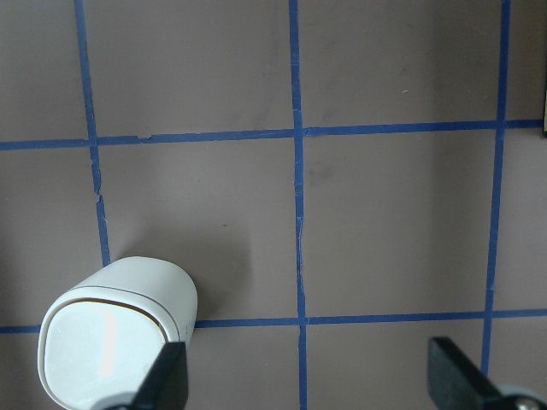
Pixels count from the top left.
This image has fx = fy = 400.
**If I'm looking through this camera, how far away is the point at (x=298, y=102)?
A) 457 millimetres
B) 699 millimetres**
A) 457 millimetres

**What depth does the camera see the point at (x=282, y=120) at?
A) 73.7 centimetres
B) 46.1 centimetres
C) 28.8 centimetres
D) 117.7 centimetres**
B) 46.1 centimetres

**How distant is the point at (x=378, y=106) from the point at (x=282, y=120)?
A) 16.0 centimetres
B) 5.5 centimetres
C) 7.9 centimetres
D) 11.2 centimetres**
D) 11.2 centimetres

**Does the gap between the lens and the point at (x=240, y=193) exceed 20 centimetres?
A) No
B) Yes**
B) Yes

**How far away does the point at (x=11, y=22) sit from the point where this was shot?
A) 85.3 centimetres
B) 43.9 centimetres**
B) 43.9 centimetres

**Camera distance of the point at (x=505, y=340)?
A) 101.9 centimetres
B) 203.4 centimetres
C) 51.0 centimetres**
C) 51.0 centimetres

